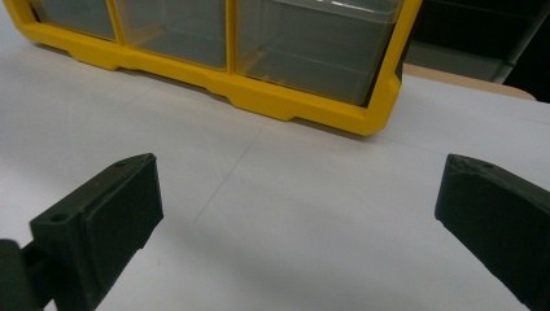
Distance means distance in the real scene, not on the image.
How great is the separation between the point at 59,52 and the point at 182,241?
294mm

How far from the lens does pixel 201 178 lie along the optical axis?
0.188 m

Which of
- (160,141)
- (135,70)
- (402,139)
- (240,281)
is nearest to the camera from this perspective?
(240,281)

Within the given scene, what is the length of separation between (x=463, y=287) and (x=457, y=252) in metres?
0.021

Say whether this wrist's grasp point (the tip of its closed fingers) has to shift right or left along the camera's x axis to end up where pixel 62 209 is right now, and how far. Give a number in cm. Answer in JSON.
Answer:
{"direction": "left", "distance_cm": 5.2}

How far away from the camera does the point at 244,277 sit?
5.53 inches

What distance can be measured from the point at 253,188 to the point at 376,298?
0.306ft

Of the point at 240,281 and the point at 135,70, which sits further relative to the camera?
the point at 135,70

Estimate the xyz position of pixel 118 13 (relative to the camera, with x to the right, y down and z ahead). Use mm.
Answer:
(-142, -129, 255)

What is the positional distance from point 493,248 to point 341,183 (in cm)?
12.2

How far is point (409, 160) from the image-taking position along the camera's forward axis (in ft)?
0.715

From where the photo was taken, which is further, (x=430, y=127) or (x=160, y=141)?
(x=430, y=127)

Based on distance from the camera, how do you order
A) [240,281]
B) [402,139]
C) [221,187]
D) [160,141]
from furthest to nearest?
[402,139], [160,141], [221,187], [240,281]

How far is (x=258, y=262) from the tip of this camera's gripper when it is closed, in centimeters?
6.3

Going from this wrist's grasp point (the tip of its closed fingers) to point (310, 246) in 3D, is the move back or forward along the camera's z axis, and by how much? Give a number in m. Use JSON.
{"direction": "forward", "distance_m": 0.044}

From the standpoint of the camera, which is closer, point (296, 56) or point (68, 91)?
point (296, 56)

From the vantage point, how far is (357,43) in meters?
0.193

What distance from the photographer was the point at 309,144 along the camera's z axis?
0.223 meters

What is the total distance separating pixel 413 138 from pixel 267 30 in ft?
0.488

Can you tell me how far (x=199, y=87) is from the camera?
0.905 feet

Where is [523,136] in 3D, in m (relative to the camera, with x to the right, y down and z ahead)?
(0.224, -0.017, 0.252)

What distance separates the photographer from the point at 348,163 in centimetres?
21.0

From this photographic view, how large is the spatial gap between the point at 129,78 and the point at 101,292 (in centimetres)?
26.6

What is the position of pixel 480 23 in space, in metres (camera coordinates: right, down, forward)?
(0.872, -0.556, 1.183)

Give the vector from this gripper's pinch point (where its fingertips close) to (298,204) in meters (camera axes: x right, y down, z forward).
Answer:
(0.007, 0.024, 0.066)

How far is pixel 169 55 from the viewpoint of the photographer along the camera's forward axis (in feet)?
0.850

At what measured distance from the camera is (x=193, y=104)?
253 millimetres
